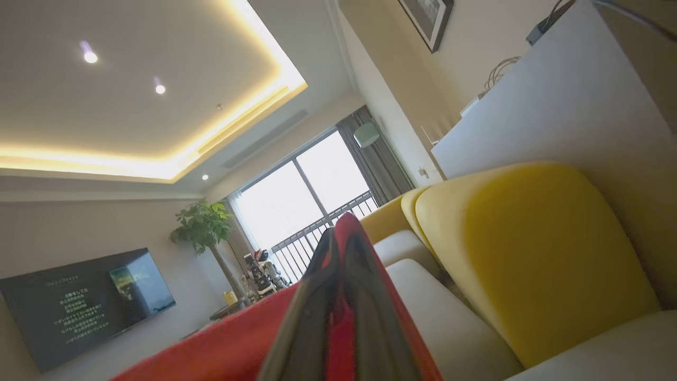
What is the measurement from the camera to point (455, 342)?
67.7cm

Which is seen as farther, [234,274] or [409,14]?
[234,274]

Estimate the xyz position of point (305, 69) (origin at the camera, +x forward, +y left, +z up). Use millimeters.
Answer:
(2821, 362, 1560)

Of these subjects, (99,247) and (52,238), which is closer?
(52,238)

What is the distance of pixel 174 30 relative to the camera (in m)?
1.828

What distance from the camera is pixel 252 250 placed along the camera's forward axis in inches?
163.65

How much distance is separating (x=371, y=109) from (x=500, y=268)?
3.327 m

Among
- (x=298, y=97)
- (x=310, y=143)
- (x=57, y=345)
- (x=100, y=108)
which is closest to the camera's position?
(x=57, y=345)

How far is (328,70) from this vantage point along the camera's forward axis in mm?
3060

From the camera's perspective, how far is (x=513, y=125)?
28.76 inches

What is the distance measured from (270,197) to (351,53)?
8.351ft

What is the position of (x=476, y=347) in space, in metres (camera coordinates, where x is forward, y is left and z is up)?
(0.645, -0.346, -0.340)

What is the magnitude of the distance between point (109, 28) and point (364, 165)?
2.964m

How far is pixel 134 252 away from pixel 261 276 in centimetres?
132.3

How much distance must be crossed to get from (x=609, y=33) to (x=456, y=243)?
1.603 feet

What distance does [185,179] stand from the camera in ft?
11.582

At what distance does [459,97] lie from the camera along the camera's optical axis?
61.58 inches

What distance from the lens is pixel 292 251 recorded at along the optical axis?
429.9 centimetres

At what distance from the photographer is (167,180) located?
3.202 m

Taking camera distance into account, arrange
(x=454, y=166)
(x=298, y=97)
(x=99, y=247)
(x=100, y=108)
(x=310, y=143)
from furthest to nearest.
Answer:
(x=310, y=143) → (x=298, y=97) → (x=99, y=247) → (x=100, y=108) → (x=454, y=166)

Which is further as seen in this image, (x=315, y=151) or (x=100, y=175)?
(x=315, y=151)

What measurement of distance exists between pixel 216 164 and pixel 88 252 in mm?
1787

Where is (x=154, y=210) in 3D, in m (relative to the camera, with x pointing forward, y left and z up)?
(3.248, 2.317, 0.025)
